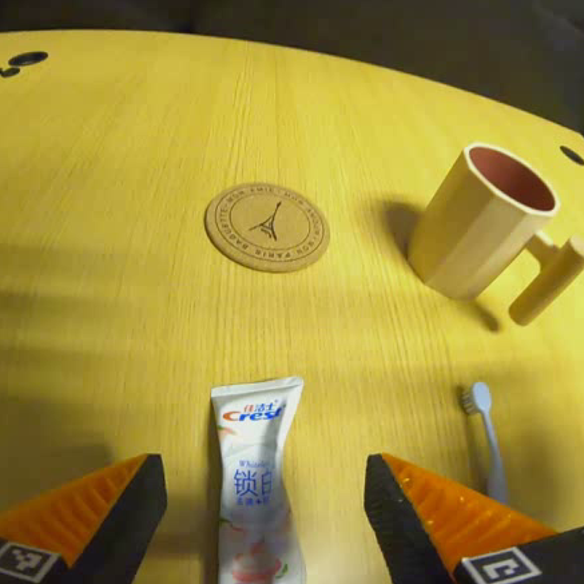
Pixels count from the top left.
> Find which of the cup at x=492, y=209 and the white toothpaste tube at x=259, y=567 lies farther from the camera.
The cup is farther.
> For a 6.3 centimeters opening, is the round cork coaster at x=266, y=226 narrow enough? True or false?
False
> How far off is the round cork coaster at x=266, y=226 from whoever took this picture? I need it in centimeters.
31.7 centimeters or so.
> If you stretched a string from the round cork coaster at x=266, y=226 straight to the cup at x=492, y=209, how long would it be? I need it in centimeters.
Estimated: 16.1 centimeters.
